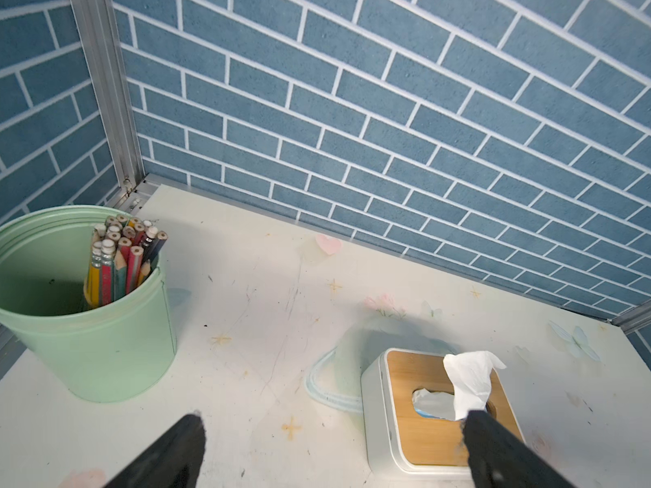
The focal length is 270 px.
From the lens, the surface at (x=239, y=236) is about 47.9 cm away.
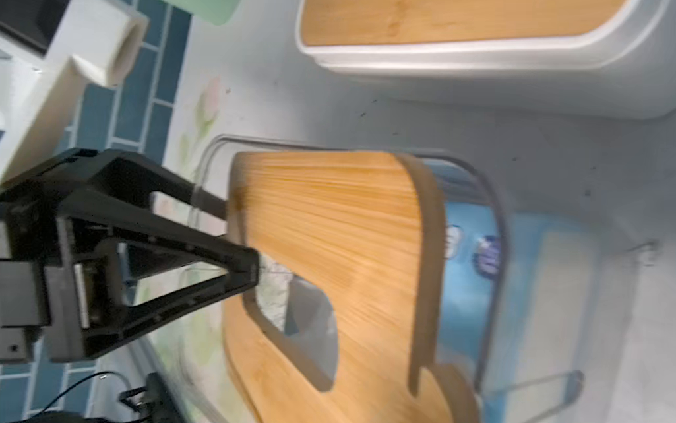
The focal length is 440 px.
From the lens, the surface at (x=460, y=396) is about 9.7 cm away.
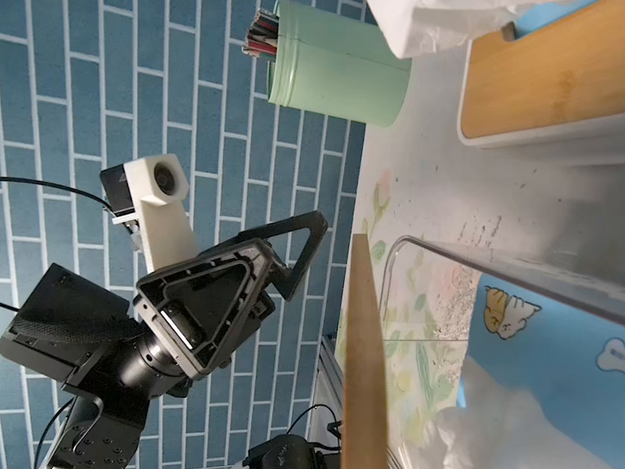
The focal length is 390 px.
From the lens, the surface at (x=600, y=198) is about 21.0 cm away.
